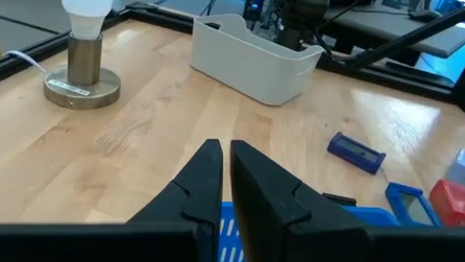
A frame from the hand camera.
the red block at pixel (463,208) alignment move from the gripper's centerline = 10.1 inches right, 6.5 inches down
